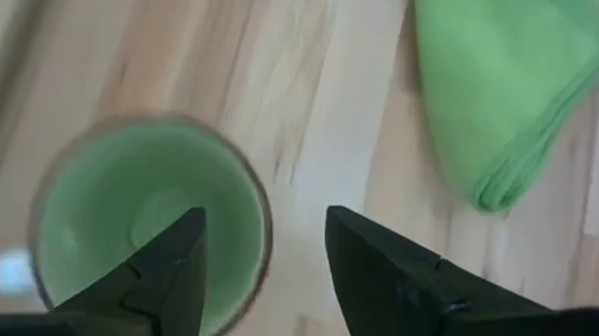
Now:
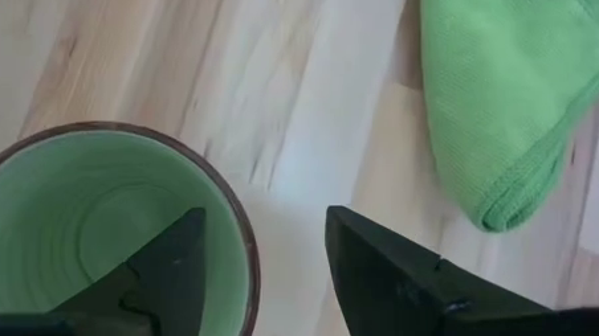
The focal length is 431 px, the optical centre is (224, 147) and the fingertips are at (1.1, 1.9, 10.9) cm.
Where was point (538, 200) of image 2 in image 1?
[528, 181]
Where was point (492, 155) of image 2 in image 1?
[483, 144]
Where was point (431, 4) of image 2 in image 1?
[425, 20]
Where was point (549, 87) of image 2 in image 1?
[534, 85]
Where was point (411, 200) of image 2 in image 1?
[419, 194]
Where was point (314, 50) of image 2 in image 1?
[326, 66]
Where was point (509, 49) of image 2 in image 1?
[496, 54]
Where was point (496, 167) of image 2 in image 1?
[486, 154]
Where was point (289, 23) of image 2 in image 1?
[303, 45]
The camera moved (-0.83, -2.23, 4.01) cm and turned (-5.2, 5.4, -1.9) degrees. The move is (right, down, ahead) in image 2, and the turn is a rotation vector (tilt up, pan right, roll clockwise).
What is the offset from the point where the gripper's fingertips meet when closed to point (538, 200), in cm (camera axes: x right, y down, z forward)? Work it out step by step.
Same point in image 1: (528, 181)
Lens distortion: small
Without the rotation = (528, 181) rotated by (5.2, -5.4, 1.9) degrees = (469, 150)
Shift in x = 469 - 538 = -69 px
Pixels from centre = 469 - 224 = 245 px
Depth = (focal length * move right - pixels from centre * move ahead) / shift = (431 * (-0.83) - 245 * 4.01) / (-69) = (-357.73 - 982.45) / (-69) = -1340.18 / (-69) = 19.4 cm
Right of the camera ≈ 14.3 cm
Down from the camera ≈ 2.4 cm
Offset = (right, down, depth) - fingertips = (14.3, 2.4, 19.4) - (1.1, 1.9, 10.9) = (13.2, 0.5, 8.5) cm
Is that point where the fingertips would close? no
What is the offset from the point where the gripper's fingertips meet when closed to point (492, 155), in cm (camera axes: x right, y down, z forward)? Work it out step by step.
Same point in image 1: (483, 144)
Lens distortion: small
Without the rotation = (483, 144) rotated by (5.2, -5.4, 1.9) degrees = (432, 113)
Shift in x = 432 - 492 = -60 px
Pixels from centre = 432 - 224 = 208 px
Depth = (focal length * move right - pixels from centre * move ahead) / shift = (431 * (-0.83) - 208 * 4.01) / (-60) = (-357.73 - 834.08) / (-60) = -1191.81 / (-60) = 19.9 cm
Right of the camera = (x - centre x) * depth / focal length = (492 - 224) * 19.9 / 431 = 12.4 cm
Down from the camera = (y - centre y) * depth / focal length = (155 - 147) * 19.9 / 431 = 0.4 cm
Offset = (right, down, depth) - fingertips = (12.4, 0.4, 19.9) - (1.1, 1.9, 10.9) = (11.3, -1.5, 9.0) cm
Is that point where the fingertips would close? no
